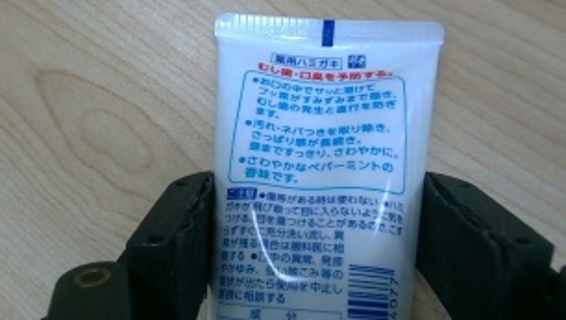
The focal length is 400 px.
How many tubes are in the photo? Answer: There is one tube.
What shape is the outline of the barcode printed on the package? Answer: Rectangular
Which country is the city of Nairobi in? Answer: Kenya
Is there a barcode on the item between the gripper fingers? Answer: Yes, there is.
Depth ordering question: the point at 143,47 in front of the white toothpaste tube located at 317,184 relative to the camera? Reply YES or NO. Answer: NO
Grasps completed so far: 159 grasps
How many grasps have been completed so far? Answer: 159 grasps
